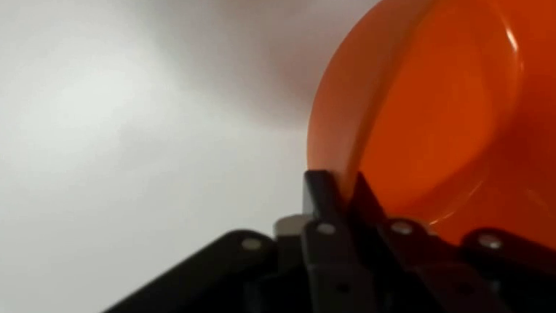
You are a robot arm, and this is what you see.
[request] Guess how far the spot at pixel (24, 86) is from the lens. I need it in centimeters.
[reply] ~21.3 centimeters
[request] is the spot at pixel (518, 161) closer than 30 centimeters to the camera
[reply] yes
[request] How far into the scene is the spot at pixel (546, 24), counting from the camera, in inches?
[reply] ~8.7 inches
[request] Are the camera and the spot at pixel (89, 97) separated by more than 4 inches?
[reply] yes
